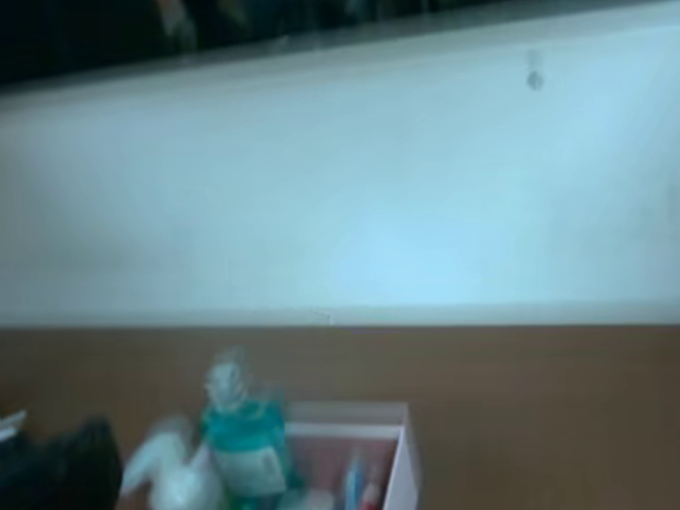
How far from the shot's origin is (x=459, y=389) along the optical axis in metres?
0.688

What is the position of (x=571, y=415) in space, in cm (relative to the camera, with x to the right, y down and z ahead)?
(25.6, 17.7, 61.0)

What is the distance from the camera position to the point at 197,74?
760 millimetres

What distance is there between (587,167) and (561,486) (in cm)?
35.8

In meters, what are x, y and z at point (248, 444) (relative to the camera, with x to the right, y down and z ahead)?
(-0.080, 0.169, 0.525)

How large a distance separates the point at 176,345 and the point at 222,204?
24.3cm

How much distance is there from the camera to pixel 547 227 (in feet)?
2.316

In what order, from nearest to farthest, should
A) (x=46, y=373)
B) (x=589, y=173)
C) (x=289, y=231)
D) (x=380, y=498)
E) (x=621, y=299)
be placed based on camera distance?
1. (x=380, y=498)
2. (x=589, y=173)
3. (x=621, y=299)
4. (x=289, y=231)
5. (x=46, y=373)

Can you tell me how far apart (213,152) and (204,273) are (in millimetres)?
201

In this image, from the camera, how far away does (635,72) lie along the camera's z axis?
595mm

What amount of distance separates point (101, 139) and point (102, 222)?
136 millimetres

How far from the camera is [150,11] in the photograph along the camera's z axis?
0.960 meters

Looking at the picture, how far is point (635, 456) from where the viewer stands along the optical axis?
0.545 meters

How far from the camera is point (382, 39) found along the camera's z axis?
68.2 cm

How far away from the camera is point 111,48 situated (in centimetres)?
101.4

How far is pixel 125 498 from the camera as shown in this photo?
65.0 cm

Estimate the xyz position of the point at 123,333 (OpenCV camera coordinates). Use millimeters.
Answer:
(-356, 129, 988)

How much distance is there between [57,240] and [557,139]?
2.576 feet

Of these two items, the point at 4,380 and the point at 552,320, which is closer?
the point at 552,320

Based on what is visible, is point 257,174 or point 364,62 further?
point 257,174

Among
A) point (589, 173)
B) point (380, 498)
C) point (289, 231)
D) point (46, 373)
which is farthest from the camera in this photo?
point (46, 373)

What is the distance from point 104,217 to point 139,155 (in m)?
0.134
